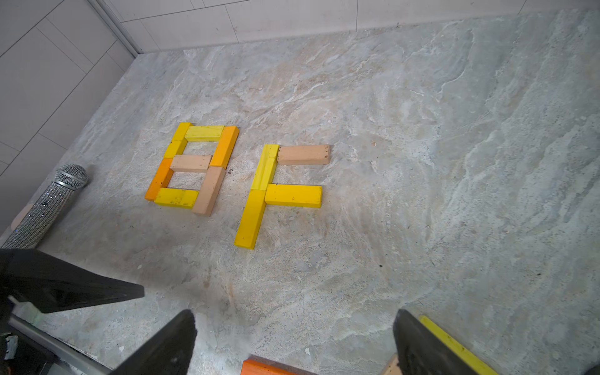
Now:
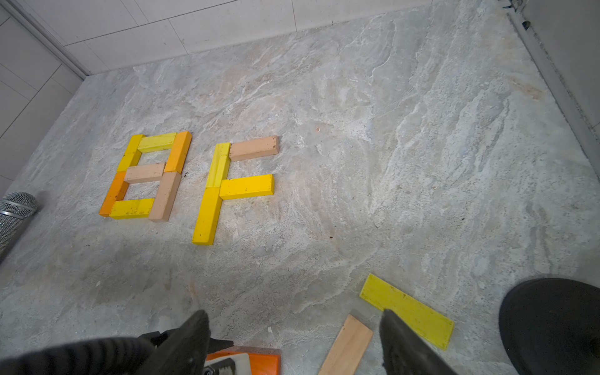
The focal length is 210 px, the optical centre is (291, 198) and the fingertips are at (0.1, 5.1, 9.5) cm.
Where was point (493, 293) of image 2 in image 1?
[569, 367]
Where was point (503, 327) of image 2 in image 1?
out of view
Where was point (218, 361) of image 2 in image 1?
out of view
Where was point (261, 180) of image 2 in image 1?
[310, 191]
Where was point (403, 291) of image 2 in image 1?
[459, 342]
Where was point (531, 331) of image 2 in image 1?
out of view
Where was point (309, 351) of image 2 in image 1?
out of view
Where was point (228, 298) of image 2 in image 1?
[266, 308]
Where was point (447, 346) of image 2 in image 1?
out of view
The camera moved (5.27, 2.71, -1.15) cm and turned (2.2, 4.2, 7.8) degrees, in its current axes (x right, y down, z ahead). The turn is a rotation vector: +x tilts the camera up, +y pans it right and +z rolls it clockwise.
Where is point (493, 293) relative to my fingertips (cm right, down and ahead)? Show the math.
Same point in image 1: (569, 367)
Lens distortion: small
Without the rotation = (569, 367) rotated by (-2.2, -4.2, -7.8) degrees = (556, 328)
Parallax in x = 556 - 493 = 63 px
Pixels from centre = 556 - 291 = 265 px
Depth = (focal length * move right - pixels from centre * move ahead) / parallax = (210 * 5.27 - 265 * (-1.15)) / 63 = (1106.7 - (-304.75)) / 63 = 1411.45 / 63 = 22.4 cm
Right of the camera ~ 21.7 cm
Down from the camera ~ 9.4 cm
Offset = (right, down, depth) - fingertips = (21.7, 9.4, 22.4) - (0.1, 5.1, 9.5) = (21.6, 4.3, 12.9) cm
Is that point where the fingertips would close? no
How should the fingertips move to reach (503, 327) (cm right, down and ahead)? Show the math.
Same point in image 1: out of view, so can't triangulate
Depth ~ 21.1 cm
Right of the camera ~ 21.5 cm
Down from the camera ~ 12.1 cm
Offset = (right, down, depth) - fingertips = (21.5, 12.1, 21.1) - (0.1, 5.1, 9.5) = (21.4, 7.0, 11.6) cm
Is that point where the fingertips would close? no
